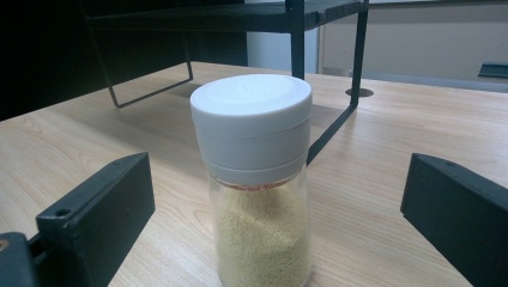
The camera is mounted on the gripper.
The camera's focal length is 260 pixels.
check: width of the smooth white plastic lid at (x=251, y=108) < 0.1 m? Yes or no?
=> Yes
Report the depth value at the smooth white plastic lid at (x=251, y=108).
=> 10.8 cm
